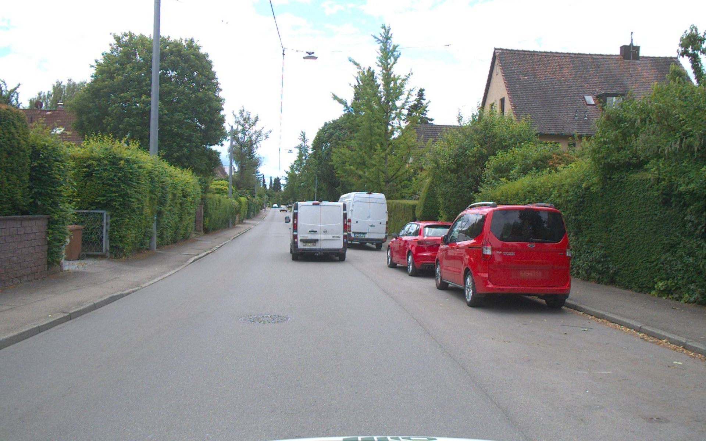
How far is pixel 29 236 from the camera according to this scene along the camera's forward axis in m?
11.5

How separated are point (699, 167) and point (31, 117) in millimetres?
12344

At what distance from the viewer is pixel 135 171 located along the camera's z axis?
17.4m

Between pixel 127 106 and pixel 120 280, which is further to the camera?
pixel 127 106

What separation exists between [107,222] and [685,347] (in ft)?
48.8

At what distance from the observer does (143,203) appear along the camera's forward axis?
61.5 ft

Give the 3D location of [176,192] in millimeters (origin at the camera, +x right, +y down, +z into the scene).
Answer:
(-7288, -953, 23737)

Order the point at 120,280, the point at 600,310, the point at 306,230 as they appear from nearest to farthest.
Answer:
1. the point at 600,310
2. the point at 120,280
3. the point at 306,230

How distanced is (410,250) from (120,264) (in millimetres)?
7743

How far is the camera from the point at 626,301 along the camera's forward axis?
33.6ft

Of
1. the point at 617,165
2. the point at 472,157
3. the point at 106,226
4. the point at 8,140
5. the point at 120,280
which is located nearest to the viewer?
the point at 8,140

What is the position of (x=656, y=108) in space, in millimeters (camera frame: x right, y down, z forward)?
(5119, -1782, 10215)

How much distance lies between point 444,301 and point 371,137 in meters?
35.9

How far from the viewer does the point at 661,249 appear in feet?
35.3

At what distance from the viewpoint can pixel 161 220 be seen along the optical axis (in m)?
22.1

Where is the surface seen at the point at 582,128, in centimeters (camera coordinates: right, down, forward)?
(1222, -460, 3238)

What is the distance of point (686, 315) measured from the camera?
8808mm

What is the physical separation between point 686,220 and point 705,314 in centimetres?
170

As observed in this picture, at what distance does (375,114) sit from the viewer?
4626cm

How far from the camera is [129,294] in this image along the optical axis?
11381 millimetres

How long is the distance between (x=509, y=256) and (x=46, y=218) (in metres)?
9.06

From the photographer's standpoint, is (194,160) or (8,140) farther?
(194,160)

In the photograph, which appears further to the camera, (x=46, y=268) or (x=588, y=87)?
(x=588, y=87)
